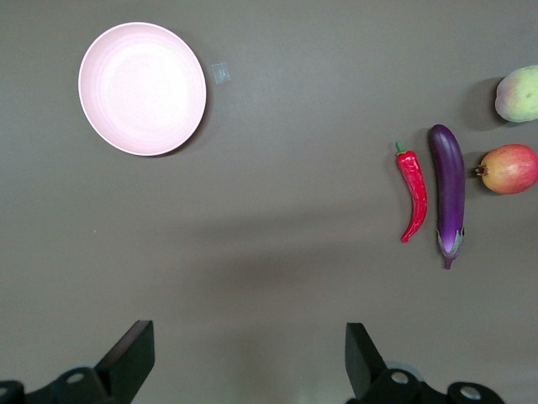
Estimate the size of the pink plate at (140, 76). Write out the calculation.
True size ≈ 19.6 cm
Opposite edges: (95, 41), (189, 136)
Size in the image = √((189 - 95)² + (136 - 41)²) = 134 px
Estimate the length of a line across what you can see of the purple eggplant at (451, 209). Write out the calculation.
True size ≈ 22.5 cm
Opposite edges: (444, 126), (456, 258)
Size in the image = √((456 - 444)² + (258 - 126)²) = 133 px
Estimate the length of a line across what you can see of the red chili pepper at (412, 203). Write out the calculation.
True size ≈ 14.3 cm
Opposite edges: (410, 151), (414, 233)
Size in the image = √((414 - 410)² + (233 - 151)²) = 82 px
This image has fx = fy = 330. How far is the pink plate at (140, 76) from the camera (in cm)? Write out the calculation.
Depth = focal length · true size / size in the image = 330 · 19.6 / 134 = 48.3 cm
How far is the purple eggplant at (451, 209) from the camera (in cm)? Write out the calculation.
Depth = focal length · true size / size in the image = 330 · 22.5 / 133 = 55.8 cm
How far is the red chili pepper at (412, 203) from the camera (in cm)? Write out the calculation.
Depth = focal length · true size / size in the image = 330 · 14.3 / 82 = 57.5 cm
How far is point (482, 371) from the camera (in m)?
0.628
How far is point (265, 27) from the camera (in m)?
0.508
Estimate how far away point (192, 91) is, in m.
0.513
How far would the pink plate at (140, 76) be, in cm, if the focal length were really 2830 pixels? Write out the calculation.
Depth = focal length · true size / size in the image = 2830 · 19.6 / 134 = 413.9 cm
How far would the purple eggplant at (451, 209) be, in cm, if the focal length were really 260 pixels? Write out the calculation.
Depth = focal length · true size / size in the image = 260 · 22.5 / 133 = 44.0 cm
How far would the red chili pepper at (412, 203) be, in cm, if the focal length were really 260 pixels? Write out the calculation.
Depth = focal length · true size / size in the image = 260 · 14.3 / 82 = 45.3 cm
